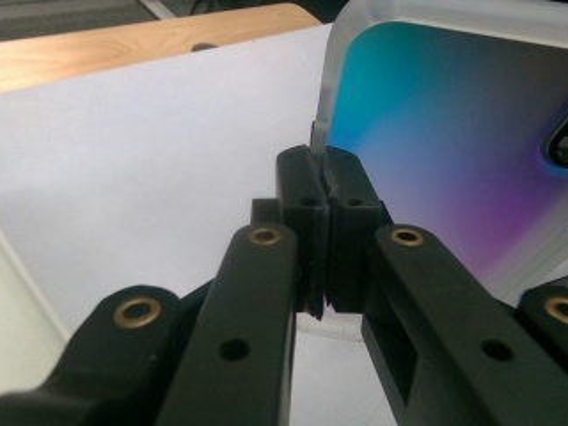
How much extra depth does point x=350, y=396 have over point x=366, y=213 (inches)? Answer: 7.0 inches
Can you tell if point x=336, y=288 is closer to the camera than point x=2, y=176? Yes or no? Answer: Yes
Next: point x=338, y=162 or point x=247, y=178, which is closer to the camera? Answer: Point x=338, y=162
